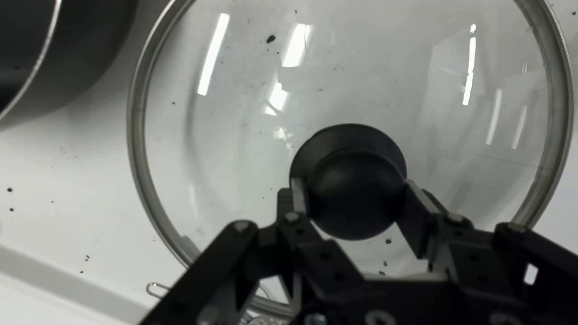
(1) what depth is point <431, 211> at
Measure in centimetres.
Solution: 13.3 cm
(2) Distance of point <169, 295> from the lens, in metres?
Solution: 0.088 m
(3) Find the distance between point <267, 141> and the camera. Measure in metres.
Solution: 0.267 m
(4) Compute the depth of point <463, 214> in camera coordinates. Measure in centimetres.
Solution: 27.8 cm
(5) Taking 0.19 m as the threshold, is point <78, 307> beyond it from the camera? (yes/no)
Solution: yes
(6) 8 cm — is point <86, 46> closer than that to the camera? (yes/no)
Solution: no
